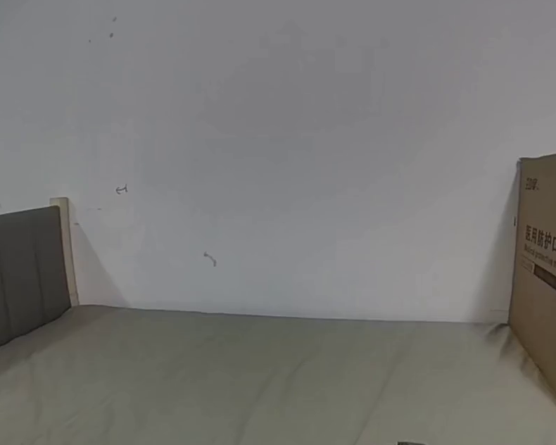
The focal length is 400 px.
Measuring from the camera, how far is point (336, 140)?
3.704 feet

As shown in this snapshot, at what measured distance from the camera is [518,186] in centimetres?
99.6

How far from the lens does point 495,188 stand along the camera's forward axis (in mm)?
1015

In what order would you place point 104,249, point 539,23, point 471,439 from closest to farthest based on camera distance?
1. point 471,439
2. point 539,23
3. point 104,249

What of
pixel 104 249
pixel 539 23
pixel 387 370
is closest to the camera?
pixel 387 370

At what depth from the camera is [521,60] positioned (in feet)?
3.140

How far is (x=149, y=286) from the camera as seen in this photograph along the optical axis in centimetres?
134.4

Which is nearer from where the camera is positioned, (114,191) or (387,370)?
(387,370)

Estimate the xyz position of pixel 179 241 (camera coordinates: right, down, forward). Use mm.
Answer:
(-322, 53, 1294)

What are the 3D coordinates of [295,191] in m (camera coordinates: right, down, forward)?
(0.050, -0.091, 1.174)

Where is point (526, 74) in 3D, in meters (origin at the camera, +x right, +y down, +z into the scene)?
(0.677, -0.459, 0.957)

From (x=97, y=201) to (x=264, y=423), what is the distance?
3.448ft

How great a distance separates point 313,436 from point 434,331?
555 mm

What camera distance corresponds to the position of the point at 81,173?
4.537 ft

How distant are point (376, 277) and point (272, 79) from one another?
66.3 cm

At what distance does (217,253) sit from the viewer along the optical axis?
4.138 feet

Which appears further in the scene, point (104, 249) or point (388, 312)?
point (104, 249)

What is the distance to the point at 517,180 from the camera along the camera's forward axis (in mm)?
995

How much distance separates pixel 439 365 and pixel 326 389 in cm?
26.5

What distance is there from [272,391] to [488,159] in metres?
0.840

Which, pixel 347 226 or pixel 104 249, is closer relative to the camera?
pixel 347 226

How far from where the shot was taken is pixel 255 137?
3.917 ft

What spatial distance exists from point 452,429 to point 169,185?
1.070 m
